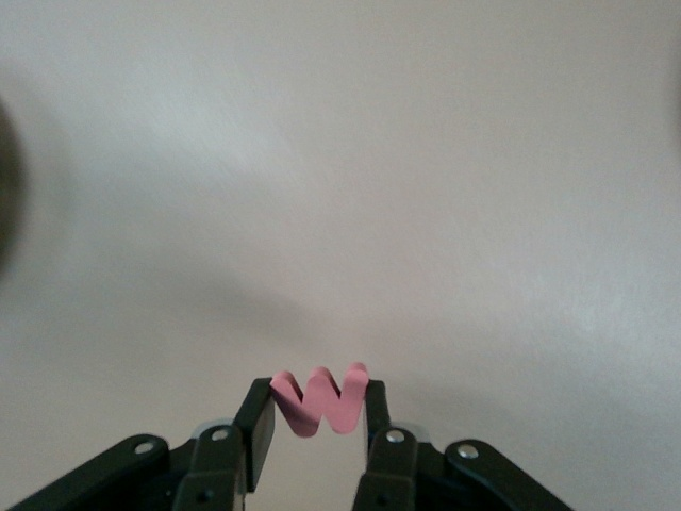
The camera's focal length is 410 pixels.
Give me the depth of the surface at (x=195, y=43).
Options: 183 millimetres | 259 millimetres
259 millimetres
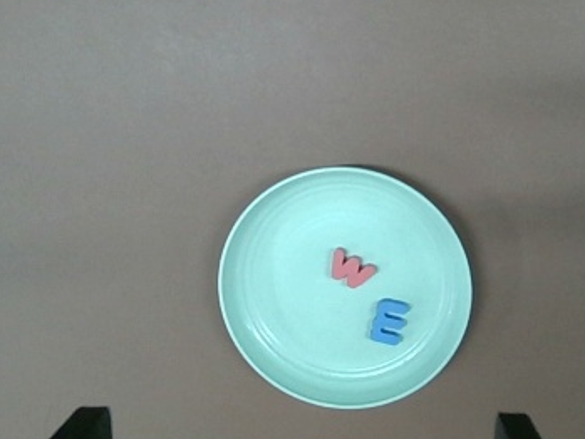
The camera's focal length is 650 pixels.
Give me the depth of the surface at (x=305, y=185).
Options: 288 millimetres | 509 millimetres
509 millimetres
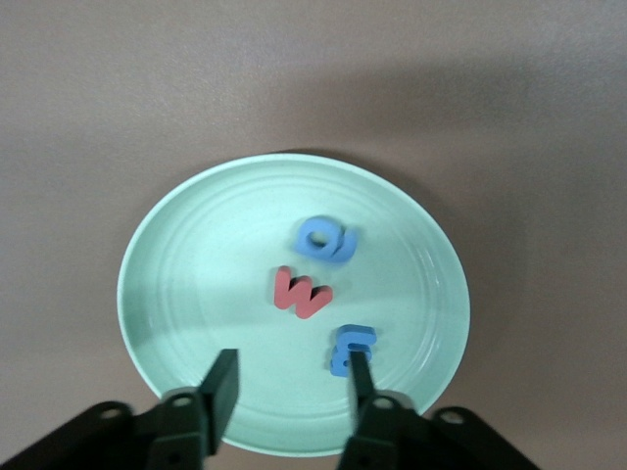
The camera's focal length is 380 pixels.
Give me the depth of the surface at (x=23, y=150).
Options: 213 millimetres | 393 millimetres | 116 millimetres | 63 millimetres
213 millimetres
